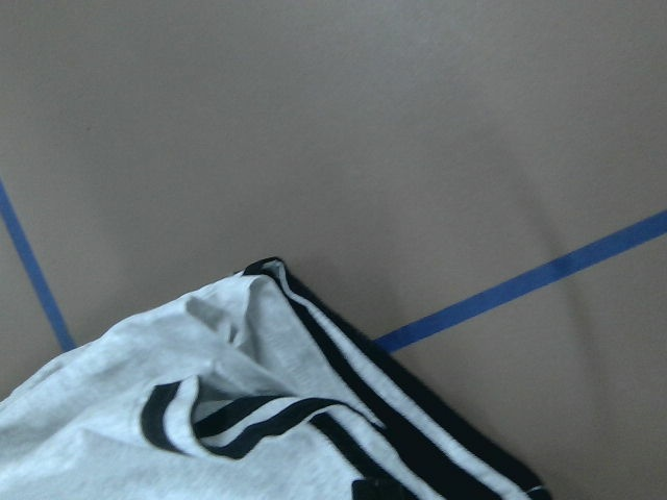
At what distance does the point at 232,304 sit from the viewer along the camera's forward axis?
8.68 inches

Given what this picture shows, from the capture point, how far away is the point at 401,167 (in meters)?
0.241

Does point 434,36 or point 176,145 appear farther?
point 176,145

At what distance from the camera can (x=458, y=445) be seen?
209 mm

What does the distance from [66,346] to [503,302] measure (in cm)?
24.8

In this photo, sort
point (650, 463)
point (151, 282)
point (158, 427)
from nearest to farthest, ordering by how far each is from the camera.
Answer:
point (158, 427)
point (650, 463)
point (151, 282)

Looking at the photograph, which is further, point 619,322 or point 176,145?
point 176,145

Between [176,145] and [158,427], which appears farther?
[176,145]

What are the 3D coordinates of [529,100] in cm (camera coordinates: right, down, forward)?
(9.4, -7.2, 23.3)

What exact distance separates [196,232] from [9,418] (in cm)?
12.6

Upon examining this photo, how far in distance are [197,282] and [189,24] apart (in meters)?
0.142

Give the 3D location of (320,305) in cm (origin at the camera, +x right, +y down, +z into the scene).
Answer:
(-0.7, 2.9, 24.0)

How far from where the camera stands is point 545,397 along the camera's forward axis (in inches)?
9.19

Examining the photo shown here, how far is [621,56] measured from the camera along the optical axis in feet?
0.740

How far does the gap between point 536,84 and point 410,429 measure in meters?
0.172

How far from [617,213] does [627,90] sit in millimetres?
58

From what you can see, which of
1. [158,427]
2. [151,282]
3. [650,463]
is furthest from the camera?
[151,282]

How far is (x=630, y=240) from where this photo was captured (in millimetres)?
225

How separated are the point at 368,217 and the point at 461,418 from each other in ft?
0.363

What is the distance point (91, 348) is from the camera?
8.97 inches

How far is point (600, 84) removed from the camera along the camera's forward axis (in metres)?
0.227

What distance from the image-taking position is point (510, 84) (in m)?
0.234

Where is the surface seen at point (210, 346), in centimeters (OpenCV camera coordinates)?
(-5.6, 4.4, 21.5)
